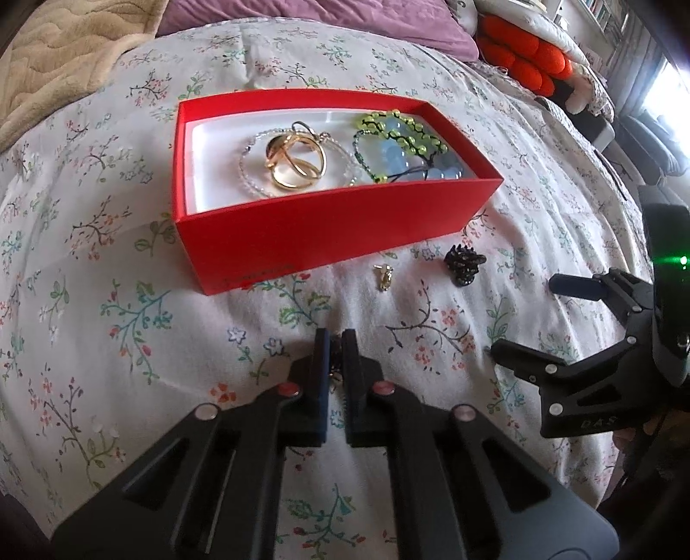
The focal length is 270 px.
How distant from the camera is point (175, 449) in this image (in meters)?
0.049

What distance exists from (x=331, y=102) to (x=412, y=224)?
9.6 centimetres

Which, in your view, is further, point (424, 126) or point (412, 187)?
point (424, 126)

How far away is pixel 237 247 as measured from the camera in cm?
9.8

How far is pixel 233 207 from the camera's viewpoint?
81 mm

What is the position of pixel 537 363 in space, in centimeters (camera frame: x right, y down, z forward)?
(11.2, 5.0, 10.8)

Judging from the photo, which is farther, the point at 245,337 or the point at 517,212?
the point at 517,212

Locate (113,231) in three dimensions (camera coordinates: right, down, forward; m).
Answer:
(-0.133, -0.024, 0.118)

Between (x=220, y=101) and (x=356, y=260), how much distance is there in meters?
0.122

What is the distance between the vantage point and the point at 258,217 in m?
0.089

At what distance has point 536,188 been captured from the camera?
0.249 metres

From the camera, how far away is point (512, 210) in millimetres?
207

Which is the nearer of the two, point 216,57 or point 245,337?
point 245,337

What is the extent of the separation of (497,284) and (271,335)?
15.3 centimetres

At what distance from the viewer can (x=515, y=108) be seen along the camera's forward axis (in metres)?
0.340

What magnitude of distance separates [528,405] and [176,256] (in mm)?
232

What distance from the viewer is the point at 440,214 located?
0.145 m
